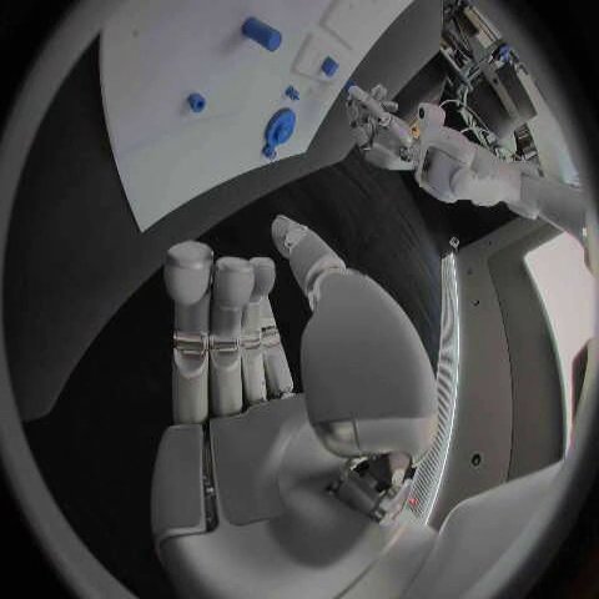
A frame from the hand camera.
i need the depth for pixel (x=413, y=295)
In mm, please. No need to be exact.
1191 millimetres.
Which has the larger depth value, pixel (x=177, y=171) or pixel (x=145, y=252)?
Pixel (x=145, y=252).
I'd like the distance from the camera to pixel (x=345, y=142). In mm, please. No need to be exact.
496 millimetres.
Tell me the distance from the viewpoint to pixel (x=353, y=216). In mm, please. No need to be exact.
1051 millimetres.
